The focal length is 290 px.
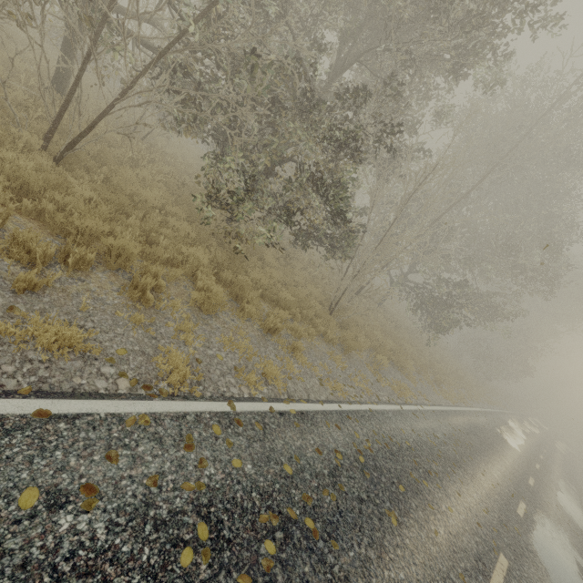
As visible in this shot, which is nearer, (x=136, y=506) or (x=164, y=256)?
(x=136, y=506)

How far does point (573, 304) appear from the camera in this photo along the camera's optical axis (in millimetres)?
28109

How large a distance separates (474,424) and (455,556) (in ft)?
35.9

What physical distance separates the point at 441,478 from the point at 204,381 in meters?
6.30

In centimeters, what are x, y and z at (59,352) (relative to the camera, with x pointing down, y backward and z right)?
(72, -339, -270)

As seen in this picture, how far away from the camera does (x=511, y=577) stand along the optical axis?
5.66m

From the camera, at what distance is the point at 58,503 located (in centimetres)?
227

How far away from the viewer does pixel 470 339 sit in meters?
33.0

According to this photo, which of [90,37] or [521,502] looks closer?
[90,37]

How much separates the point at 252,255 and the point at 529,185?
721 inches

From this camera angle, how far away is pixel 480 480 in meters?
8.59

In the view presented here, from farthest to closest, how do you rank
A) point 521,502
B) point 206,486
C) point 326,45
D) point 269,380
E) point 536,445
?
point 536,445
point 521,502
point 326,45
point 269,380
point 206,486

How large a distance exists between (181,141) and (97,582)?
23064 millimetres

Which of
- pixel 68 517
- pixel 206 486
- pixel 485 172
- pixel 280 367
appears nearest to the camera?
pixel 68 517

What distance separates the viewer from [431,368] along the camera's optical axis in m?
19.1

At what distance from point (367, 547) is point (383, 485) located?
148 centimetres

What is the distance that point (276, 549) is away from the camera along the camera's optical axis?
10.1ft

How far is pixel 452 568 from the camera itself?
4684mm

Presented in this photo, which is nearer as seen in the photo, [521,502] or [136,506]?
[136,506]

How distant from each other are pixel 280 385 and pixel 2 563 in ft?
13.8

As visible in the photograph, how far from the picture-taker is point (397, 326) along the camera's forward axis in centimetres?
1969

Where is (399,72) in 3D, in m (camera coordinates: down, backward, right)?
(-8.30, -11.04, 4.09)
